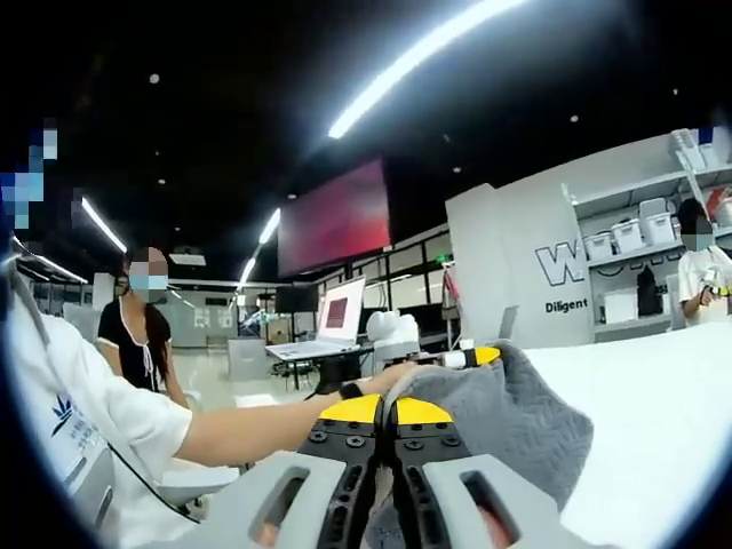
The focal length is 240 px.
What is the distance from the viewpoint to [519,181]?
8.142 feet

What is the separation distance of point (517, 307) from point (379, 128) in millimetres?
2176

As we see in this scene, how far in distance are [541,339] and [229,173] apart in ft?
13.475

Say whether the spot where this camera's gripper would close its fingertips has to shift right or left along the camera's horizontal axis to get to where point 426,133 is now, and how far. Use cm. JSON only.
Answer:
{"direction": "right", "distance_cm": 45.7}

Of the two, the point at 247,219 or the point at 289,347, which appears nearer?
the point at 289,347

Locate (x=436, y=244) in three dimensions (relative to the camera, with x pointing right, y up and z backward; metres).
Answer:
(1.004, 0.735, -4.166)

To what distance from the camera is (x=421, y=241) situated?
4424 mm

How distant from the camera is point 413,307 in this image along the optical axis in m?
4.136

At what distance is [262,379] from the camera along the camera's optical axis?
3587mm

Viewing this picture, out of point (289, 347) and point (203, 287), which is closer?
point (289, 347)

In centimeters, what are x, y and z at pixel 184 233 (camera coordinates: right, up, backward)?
(-352.1, 93.9, -325.2)

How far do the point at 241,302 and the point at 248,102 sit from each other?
5147mm

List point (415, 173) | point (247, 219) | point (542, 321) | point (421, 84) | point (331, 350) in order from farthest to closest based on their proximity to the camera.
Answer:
1. point (247, 219)
2. point (415, 173)
3. point (542, 321)
4. point (421, 84)
5. point (331, 350)

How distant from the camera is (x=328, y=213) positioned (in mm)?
880

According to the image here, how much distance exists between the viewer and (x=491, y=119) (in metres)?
1.773

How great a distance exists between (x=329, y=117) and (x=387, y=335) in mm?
2199

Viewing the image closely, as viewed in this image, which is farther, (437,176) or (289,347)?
(437,176)

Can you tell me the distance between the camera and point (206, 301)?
5237 mm

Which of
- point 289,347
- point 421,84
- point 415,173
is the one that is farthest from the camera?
point 415,173

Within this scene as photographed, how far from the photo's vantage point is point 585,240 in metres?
1.644

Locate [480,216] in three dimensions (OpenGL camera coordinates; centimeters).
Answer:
(127.5, 86.9, -277.8)

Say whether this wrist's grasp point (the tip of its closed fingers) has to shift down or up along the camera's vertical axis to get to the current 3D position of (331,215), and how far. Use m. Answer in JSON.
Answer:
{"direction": "up", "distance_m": 0.320}

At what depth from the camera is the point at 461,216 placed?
298.2 centimetres

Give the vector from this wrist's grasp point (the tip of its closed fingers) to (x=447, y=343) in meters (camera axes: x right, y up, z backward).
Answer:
(0.856, -0.682, -2.812)

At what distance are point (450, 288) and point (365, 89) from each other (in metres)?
2.321

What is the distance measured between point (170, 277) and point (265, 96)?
557.6cm

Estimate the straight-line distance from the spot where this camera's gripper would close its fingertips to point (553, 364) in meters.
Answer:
0.811
